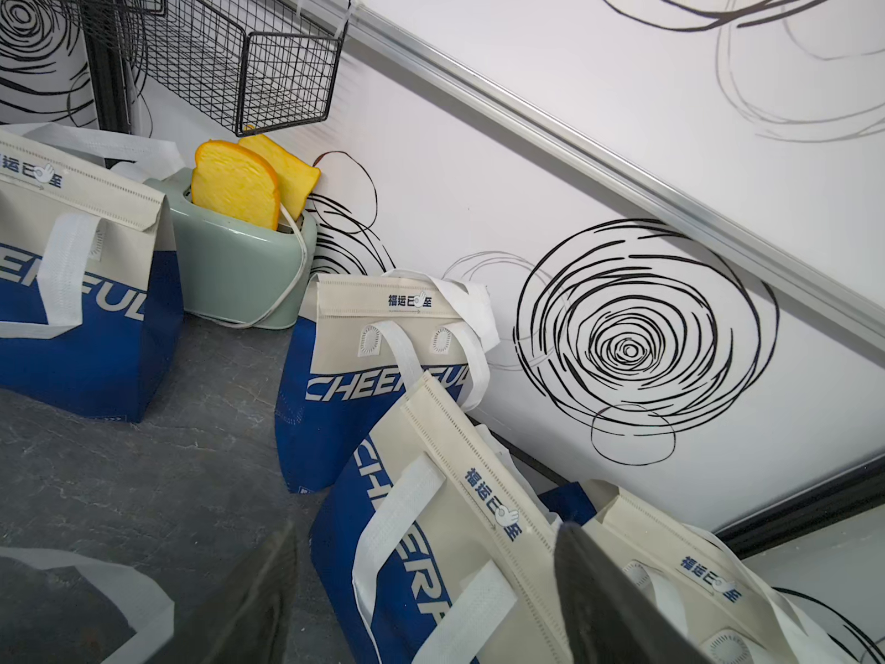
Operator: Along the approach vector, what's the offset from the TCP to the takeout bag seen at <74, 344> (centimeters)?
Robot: 24.3 cm.
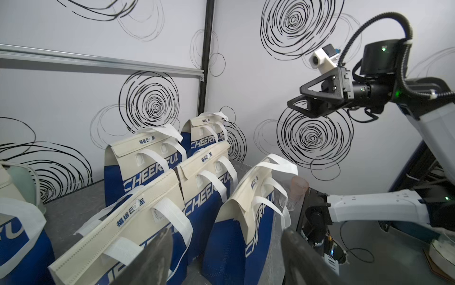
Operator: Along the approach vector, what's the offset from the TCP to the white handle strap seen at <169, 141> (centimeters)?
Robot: 38.0 cm.
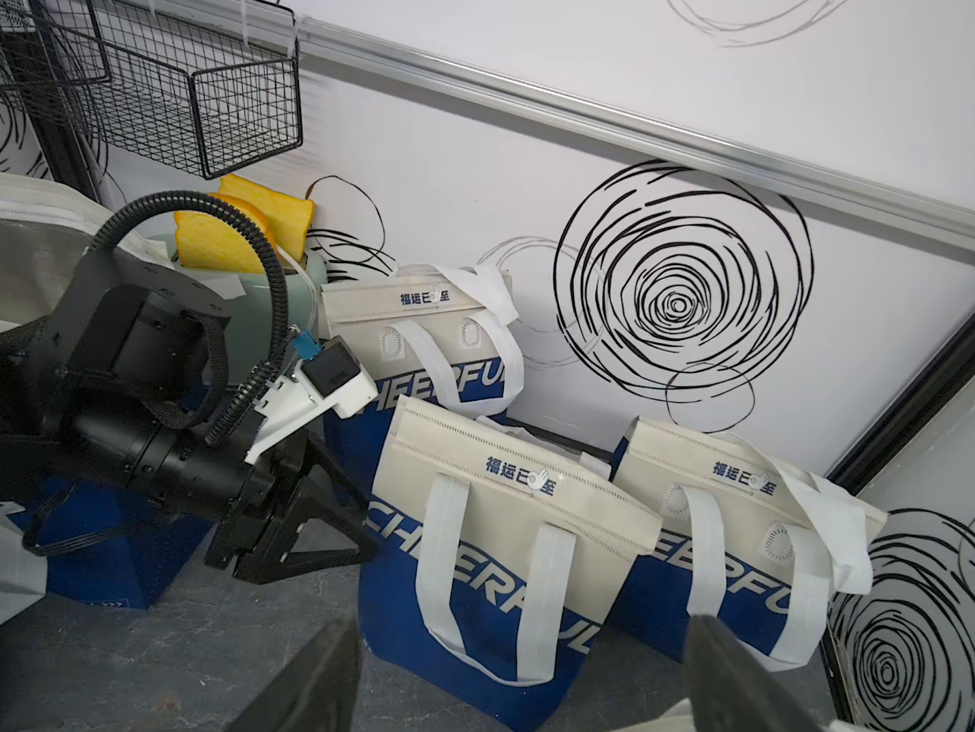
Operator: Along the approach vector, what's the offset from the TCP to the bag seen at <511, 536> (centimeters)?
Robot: 16.4 cm.
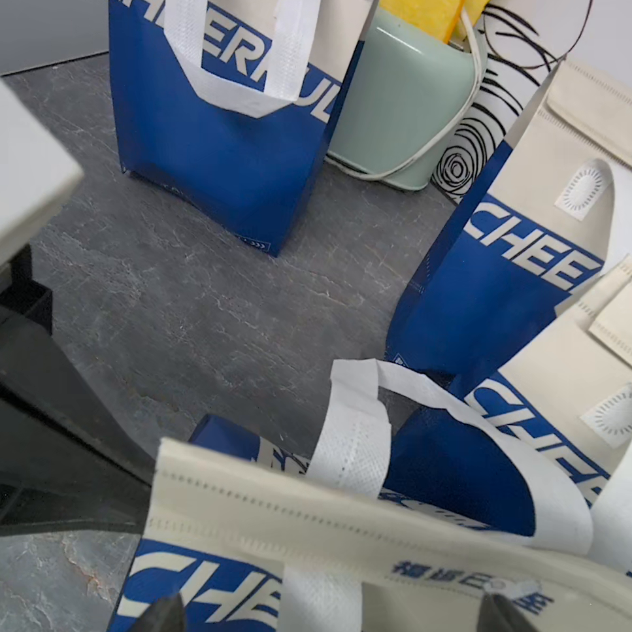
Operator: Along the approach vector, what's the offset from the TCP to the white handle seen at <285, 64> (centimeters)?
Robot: 28.1 cm.
